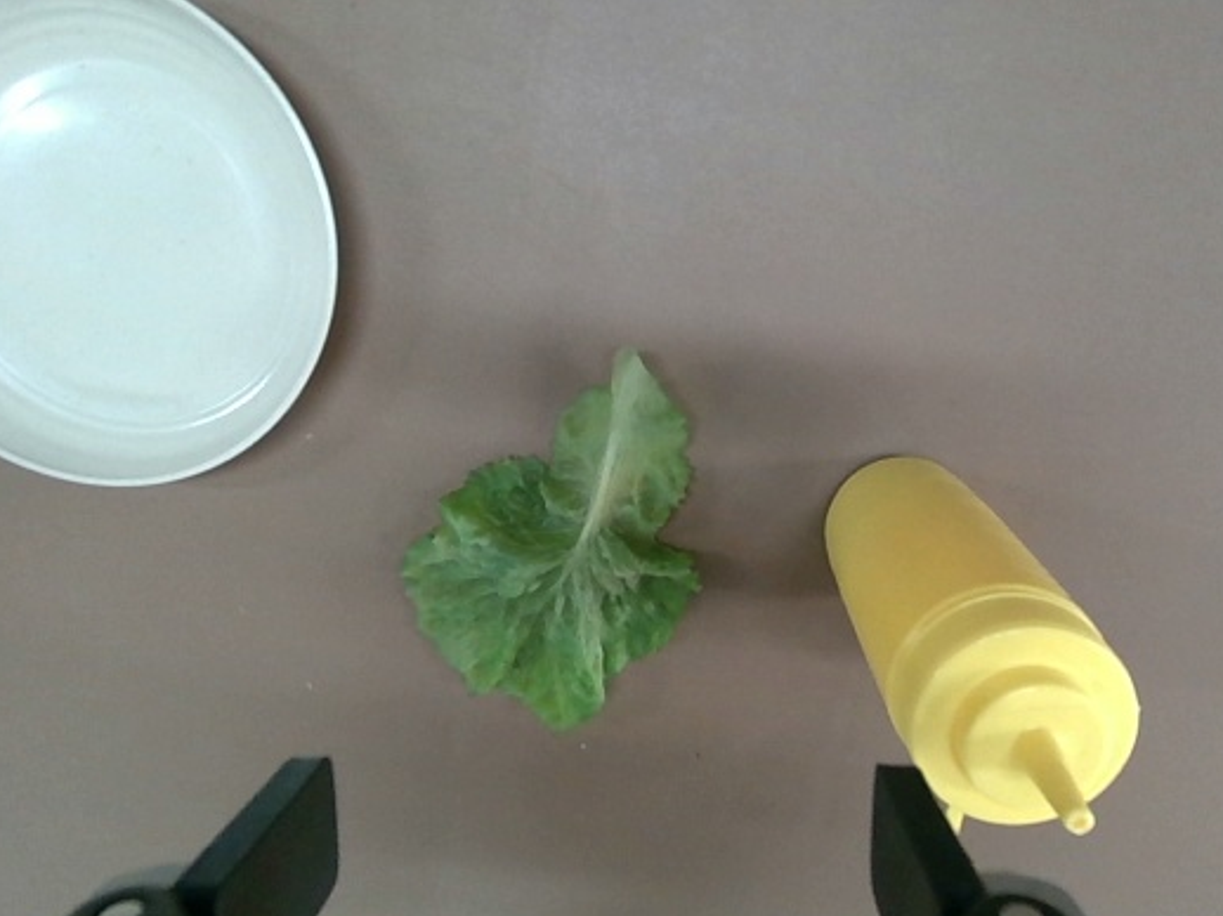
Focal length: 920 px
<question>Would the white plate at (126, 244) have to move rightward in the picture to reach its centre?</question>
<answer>yes</answer>
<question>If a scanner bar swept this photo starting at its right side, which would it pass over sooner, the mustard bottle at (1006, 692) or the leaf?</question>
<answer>the mustard bottle</answer>
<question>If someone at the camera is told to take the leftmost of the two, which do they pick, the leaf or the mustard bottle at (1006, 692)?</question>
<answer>the leaf</answer>
